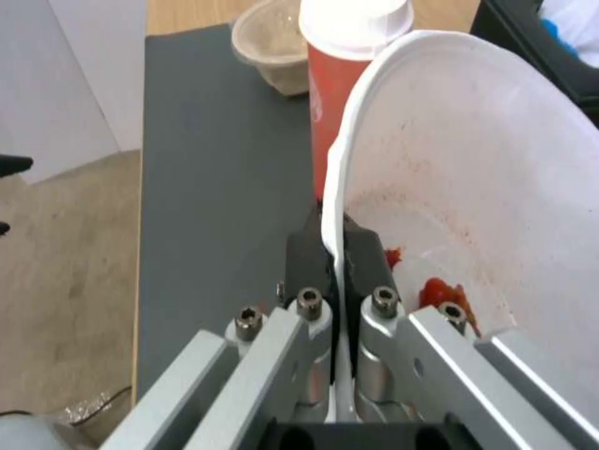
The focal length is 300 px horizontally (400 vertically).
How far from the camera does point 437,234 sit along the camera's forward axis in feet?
0.696

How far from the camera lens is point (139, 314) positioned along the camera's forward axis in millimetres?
311

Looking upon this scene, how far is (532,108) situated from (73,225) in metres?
1.541

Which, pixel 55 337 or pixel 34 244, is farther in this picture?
pixel 34 244

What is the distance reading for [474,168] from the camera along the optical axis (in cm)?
20.0

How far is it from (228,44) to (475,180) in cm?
45.8

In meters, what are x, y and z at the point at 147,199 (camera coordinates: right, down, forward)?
(-0.194, -0.024, 0.383)

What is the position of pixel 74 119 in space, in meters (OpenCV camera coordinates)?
(-0.978, -0.340, 1.301)

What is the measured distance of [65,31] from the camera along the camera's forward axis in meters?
1.114

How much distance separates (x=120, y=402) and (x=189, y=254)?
0.858m

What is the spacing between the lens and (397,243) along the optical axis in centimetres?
20.4

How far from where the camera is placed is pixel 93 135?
1.374 metres

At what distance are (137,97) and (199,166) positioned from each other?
3.810ft

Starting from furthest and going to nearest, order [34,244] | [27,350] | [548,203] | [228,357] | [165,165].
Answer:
[34,244] > [27,350] > [165,165] > [548,203] > [228,357]

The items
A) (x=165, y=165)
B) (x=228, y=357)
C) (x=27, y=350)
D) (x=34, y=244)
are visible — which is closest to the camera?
(x=228, y=357)

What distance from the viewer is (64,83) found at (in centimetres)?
121.2

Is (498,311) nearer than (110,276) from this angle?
Yes

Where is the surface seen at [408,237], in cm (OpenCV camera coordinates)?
(7.4, 0.7, 20.7)

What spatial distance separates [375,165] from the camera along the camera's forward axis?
0.190 metres

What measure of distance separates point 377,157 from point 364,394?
0.120 meters

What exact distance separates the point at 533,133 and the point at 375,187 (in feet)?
0.316

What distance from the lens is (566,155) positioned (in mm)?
176

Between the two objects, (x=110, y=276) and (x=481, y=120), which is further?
(x=110, y=276)
